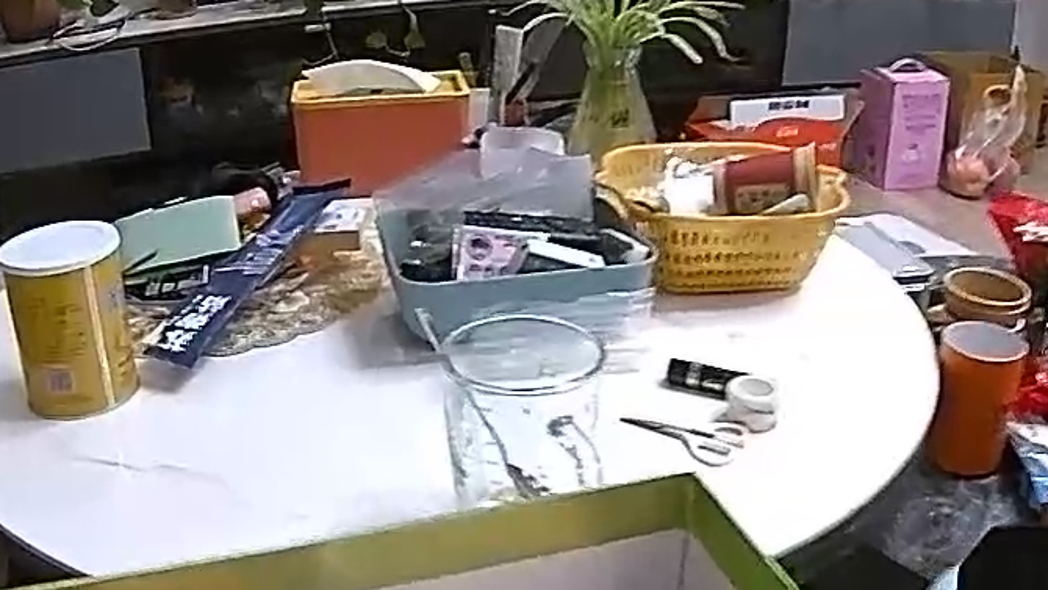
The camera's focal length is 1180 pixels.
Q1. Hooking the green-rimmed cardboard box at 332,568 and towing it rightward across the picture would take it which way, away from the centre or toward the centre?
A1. Toward the centre

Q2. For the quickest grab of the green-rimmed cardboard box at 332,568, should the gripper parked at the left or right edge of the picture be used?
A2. Left

